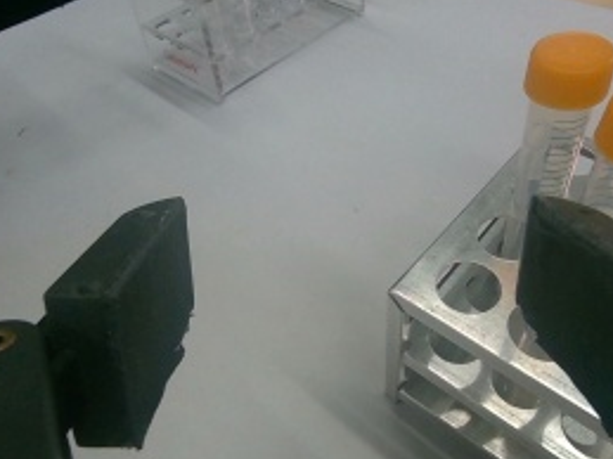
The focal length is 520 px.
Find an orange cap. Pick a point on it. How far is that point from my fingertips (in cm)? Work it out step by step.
Where the fingertips would meet: at (359, 276), depth ≈ 11.2 cm
Orange cap: at (571, 60), depth ≈ 12.9 cm
Ahead = object depth − fingertip depth = 12.9 − 11.2 = 1.7 cm
Right of the fingertips ≈ 5.5 cm
Down from the fingertips ≈ -5.3 cm
Distance = √(ahead² + right² + down²) = √(1.7² + 5.5² + (-5.3)²) = 7.8 cm
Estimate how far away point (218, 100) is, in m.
0.34
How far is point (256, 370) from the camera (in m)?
0.22
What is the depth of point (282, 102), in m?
0.34
